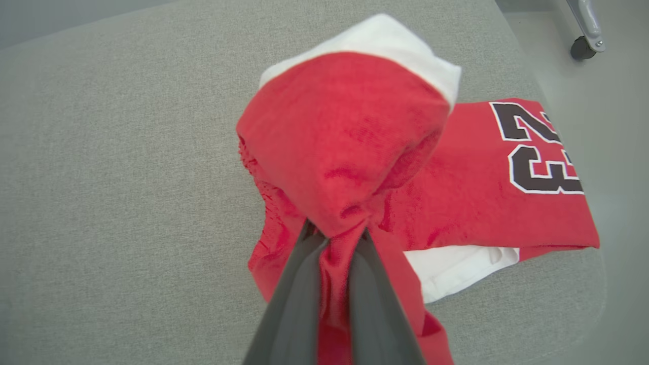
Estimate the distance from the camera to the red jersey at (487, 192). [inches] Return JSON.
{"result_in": 8.1}
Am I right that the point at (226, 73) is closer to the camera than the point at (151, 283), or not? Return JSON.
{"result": false}
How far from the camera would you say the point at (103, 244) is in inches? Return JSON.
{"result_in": 9.4}
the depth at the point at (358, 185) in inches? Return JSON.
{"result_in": 3.3}
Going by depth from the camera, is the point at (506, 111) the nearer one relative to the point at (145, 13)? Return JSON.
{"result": true}
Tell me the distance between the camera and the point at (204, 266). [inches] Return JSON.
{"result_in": 9.1}
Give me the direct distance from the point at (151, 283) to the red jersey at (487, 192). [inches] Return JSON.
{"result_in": 12.2}
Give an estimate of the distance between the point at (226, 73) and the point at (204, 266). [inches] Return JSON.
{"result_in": 8.1}
